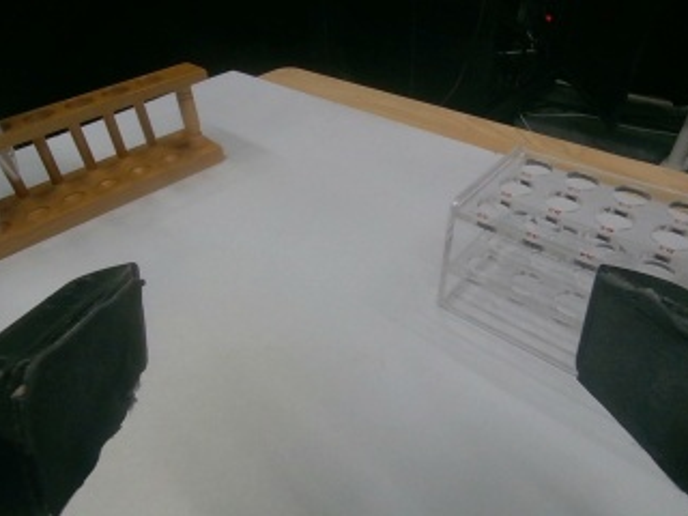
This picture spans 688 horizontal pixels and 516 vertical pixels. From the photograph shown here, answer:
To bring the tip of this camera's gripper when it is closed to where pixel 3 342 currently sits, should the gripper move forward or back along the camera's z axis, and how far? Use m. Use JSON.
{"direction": "back", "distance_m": 0.054}

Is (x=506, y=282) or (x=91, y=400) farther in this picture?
(x=506, y=282)

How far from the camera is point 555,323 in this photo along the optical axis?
26.8cm

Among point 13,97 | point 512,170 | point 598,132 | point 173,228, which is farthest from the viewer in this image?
point 598,132

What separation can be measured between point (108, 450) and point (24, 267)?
186 mm

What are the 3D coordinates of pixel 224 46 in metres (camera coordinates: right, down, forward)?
(-0.358, -0.633, 1.369)

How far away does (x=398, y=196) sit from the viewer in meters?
0.377

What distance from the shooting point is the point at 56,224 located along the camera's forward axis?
356 mm

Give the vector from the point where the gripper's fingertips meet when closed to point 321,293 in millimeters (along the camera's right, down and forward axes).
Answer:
(-16, 16, 184)

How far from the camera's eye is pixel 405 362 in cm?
25.4

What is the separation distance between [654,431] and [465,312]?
203 mm

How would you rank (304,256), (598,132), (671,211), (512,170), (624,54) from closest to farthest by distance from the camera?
1. (671,211)
2. (512,170)
3. (304,256)
4. (624,54)
5. (598,132)

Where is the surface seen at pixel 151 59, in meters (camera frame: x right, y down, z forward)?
(-0.512, -0.529, 1.203)

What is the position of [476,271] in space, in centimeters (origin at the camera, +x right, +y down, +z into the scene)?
(8.0, 0.9, 29.2)

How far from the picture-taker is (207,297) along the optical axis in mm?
297

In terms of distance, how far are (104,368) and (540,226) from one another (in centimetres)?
20.9

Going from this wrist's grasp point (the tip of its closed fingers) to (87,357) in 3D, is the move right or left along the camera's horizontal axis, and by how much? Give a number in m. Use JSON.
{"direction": "left", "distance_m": 0.039}

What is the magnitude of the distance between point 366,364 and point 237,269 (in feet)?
0.383

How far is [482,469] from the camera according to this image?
209mm

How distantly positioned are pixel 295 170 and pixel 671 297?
0.365 meters

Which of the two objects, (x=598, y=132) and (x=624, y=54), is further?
(x=598, y=132)

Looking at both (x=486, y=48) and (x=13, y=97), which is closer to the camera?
(x=13, y=97)

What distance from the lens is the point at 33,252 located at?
34.2 centimetres

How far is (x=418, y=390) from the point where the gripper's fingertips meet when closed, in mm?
146

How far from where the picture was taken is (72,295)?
0.237 feet

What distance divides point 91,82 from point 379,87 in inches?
35.87

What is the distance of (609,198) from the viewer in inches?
9.49
